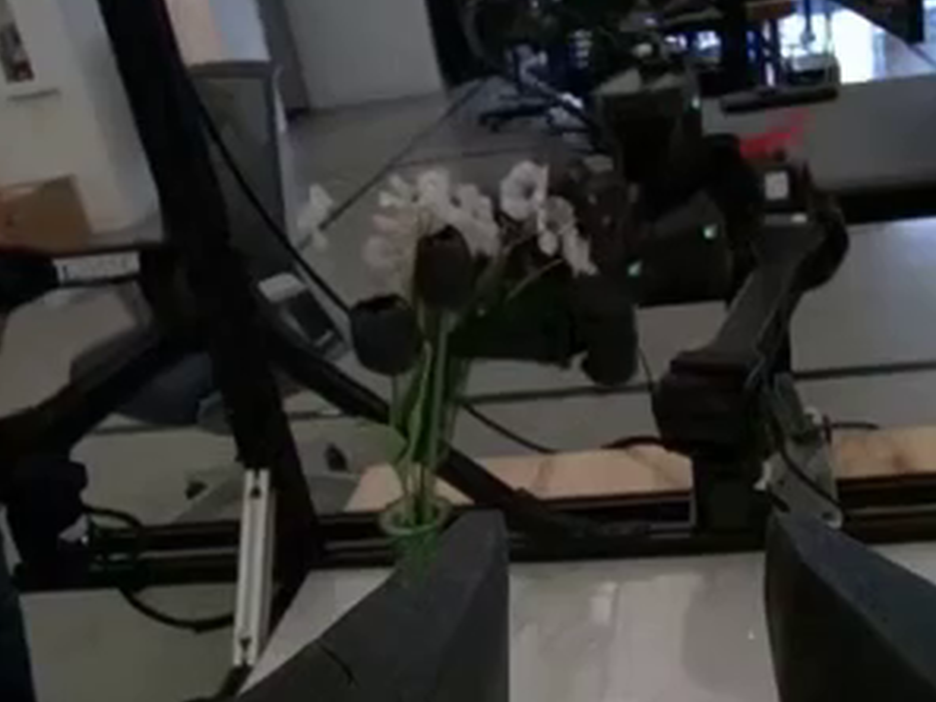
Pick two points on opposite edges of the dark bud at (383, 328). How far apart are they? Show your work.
True size ≈ 4.2 cm
Edges: (376, 297), (395, 374)
Size in the image = √((395 - 376)² + (374 - 297)²) = 79 px
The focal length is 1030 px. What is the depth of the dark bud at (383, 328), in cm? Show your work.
Distance = focal length × true size / size in the image = 1030 × 4.2 / 79 = 54.8 cm
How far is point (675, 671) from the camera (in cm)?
69.4
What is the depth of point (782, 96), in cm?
170.4
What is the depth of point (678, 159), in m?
0.65
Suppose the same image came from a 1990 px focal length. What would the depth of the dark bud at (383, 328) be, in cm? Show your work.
Distance = focal length × true size / size in the image = 1990 × 4.2 / 79 = 105.8 cm
